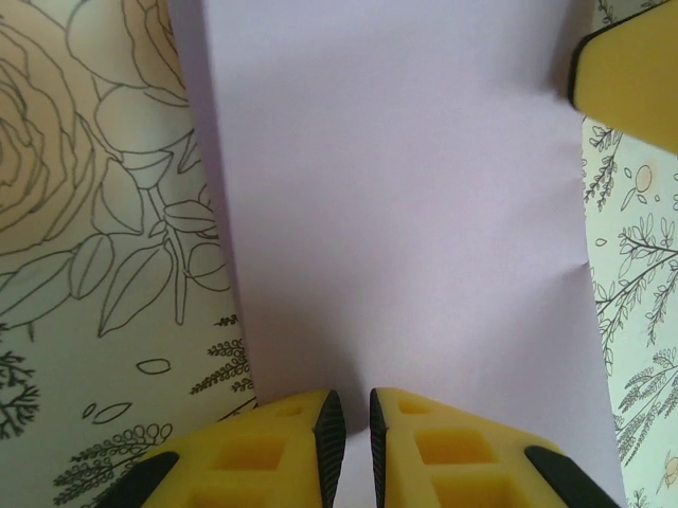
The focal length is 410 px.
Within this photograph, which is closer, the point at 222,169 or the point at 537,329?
the point at 222,169

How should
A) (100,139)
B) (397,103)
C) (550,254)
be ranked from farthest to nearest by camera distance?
(550,254), (397,103), (100,139)

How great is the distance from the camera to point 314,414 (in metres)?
0.08

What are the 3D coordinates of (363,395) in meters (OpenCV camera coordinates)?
(0.005, 0.033, 0.095)

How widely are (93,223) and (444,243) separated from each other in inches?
2.83

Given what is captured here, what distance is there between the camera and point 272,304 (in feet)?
0.27

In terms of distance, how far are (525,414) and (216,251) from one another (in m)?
0.10

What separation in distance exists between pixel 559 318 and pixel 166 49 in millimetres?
121

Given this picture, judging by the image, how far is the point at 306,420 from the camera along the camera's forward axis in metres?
0.07

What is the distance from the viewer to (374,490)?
0.333 feet

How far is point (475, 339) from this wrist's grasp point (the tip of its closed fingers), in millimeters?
38

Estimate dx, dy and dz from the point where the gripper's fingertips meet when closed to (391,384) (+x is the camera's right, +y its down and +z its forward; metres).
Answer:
(0.010, -0.003, 0.005)

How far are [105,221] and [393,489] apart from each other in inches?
2.46

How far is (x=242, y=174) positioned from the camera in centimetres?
7.4

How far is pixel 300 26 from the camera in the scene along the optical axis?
0.07 meters

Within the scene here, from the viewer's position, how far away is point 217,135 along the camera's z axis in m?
0.07

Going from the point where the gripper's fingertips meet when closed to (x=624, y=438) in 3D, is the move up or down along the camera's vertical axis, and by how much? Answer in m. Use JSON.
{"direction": "down", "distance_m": 0.036}

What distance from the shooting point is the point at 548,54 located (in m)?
0.10

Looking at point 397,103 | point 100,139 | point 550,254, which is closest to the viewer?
point 100,139

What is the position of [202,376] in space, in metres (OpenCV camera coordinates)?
(-0.027, 0.023, 0.078)

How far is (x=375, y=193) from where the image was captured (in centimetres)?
8.7

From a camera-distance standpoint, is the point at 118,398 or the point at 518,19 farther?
the point at 518,19

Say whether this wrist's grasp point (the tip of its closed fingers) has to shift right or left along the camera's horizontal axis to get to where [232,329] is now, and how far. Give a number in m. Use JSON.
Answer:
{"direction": "left", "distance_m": 0.023}

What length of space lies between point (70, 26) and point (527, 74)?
0.10 m

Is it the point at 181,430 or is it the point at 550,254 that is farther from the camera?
the point at 550,254

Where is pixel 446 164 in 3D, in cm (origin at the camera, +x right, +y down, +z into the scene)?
(2.4, -2.1, 9.4)
